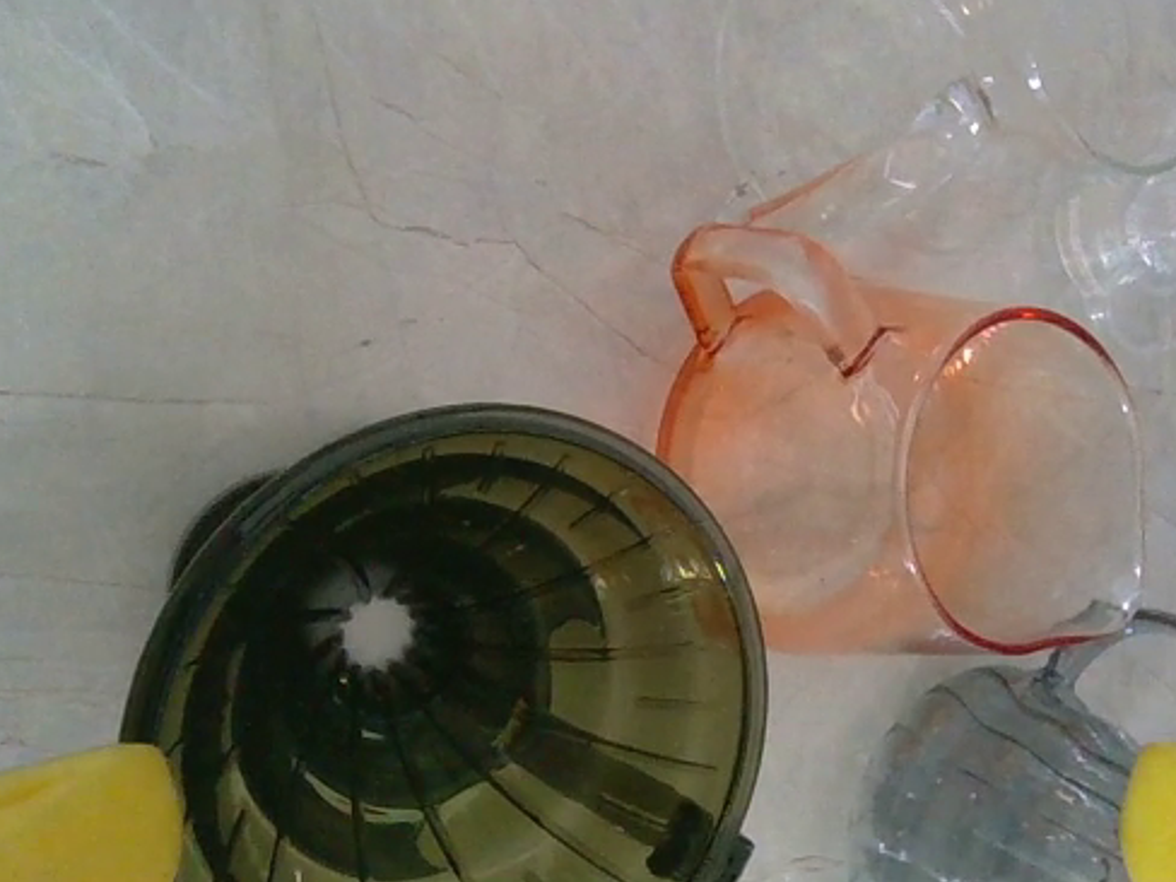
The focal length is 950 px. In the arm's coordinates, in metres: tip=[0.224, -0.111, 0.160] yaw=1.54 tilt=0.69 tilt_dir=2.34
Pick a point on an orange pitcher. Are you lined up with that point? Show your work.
Orange pitcher: pixel (861, 500)
Going straight down, the gripper lands at: (339, 607)
Gap right in the image: about 0.092 m
Gap up in the image: about 0.024 m
Image right, in the arm's axes = (cos(yaw), sin(yaw)) = (cos(1.54), sin(1.54)) = (0.031, 1.000)
Image up, in the arm's axes = (-sin(yaw), cos(yaw)) = (-1.000, 0.031)
Move = gap right * image right + gap up * image up = 0.092 * (0.031, 1.000) + 0.024 * (-1.000, 0.031) = (-0.021, 0.093) m
New position = tip + move = (0.224, -0.111) + (-0.021, 0.093) = (0.203, -0.018) m
Length of the move = sqrt((-0.021)^2 + 0.093^2) = 0.095 m
Lined up (within 0.02 m)? 0.095 >= 0.02, so no
